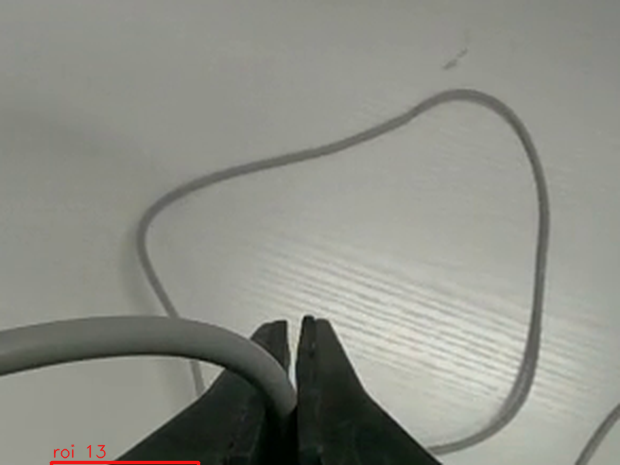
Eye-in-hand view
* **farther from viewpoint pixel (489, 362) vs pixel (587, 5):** Pixel (587, 5)
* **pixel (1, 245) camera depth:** 16.1 in
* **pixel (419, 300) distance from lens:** 16.8 in
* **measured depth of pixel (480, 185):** 17.6 in
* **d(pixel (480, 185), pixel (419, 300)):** 2.9 in
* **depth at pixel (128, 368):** 15.8 in
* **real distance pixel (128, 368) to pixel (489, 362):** 7.0 in
